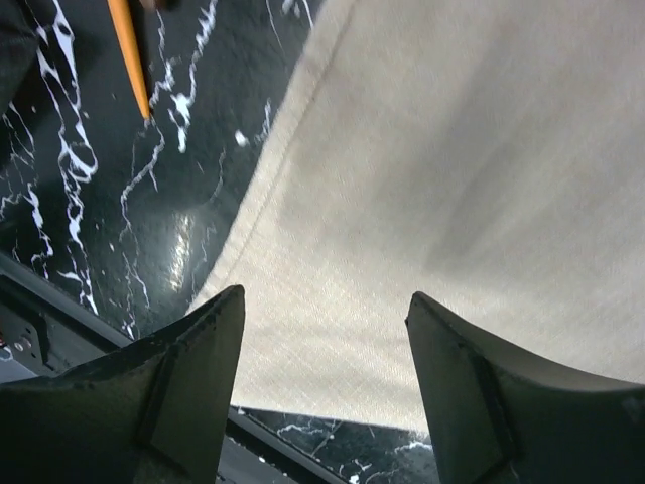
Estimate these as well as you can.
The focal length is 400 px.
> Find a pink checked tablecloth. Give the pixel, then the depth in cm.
Not in the image
> Tell me the gap between the fingertips and the orange stick. Report lengths in cm. Number only.
13.0
